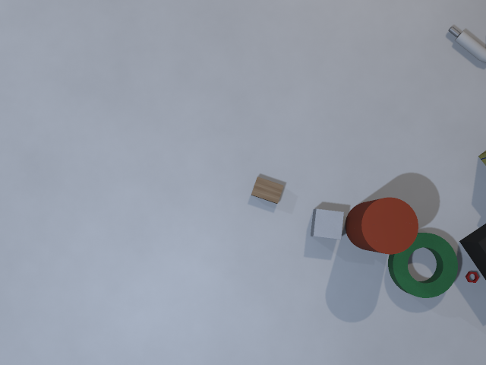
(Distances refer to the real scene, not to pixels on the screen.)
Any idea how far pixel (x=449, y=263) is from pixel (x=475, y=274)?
3.3 cm

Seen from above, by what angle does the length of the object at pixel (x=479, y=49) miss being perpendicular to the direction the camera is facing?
40°

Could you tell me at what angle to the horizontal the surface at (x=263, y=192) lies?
0°

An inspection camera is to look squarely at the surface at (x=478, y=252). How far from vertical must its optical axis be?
90°

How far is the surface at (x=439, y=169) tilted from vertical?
90°

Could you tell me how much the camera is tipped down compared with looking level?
86°

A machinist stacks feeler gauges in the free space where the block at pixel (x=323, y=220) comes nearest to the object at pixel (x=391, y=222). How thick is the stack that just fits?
0.6 cm

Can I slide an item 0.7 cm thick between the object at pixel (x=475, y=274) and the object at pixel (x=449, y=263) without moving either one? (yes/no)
yes

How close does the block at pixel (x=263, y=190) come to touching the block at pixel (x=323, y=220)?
3.4 cm

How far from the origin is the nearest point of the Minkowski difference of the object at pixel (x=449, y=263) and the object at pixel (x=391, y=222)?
0.6 cm

